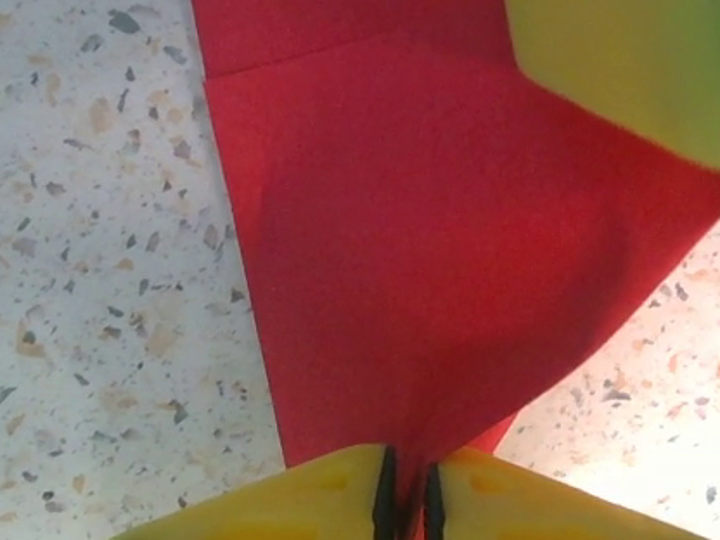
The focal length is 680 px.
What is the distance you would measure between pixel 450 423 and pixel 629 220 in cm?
4.2

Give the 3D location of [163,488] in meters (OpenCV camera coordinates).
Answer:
(-0.031, 0.034, 0.109)

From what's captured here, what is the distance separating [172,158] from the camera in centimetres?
10.5

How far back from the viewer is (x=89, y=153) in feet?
0.347

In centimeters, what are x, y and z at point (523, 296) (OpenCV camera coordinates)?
(2.5, 0.4, 10.4)

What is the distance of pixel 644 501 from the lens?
107 mm

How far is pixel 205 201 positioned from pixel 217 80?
19 mm

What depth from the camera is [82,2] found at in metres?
0.104

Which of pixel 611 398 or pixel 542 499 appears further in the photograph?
pixel 611 398

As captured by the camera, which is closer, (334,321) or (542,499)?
(542,499)

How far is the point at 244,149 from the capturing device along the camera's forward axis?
0.341ft

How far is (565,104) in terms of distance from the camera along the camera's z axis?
0.331 ft

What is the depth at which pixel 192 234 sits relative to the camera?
0.106 m

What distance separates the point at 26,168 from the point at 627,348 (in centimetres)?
9.8

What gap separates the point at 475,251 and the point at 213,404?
0.047 meters

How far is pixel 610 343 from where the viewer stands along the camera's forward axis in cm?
10.5

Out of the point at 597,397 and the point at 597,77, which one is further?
the point at 597,397
